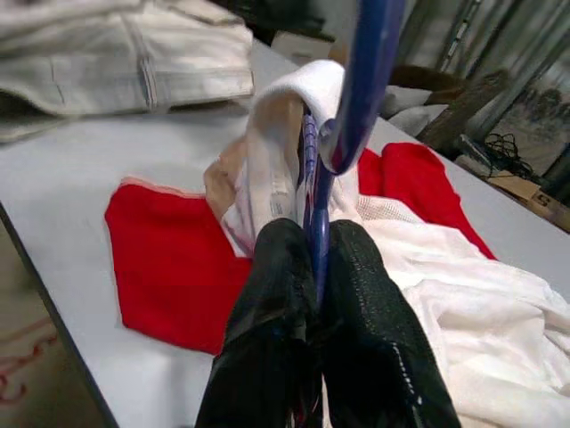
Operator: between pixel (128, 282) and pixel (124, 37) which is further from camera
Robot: pixel (124, 37)
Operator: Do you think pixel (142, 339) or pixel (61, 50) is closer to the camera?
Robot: pixel (142, 339)
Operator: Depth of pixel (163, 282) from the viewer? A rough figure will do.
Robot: 0.24 m
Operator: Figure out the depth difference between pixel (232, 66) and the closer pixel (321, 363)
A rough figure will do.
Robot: 0.41 m
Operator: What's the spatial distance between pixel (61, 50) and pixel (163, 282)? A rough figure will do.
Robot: 0.27 m
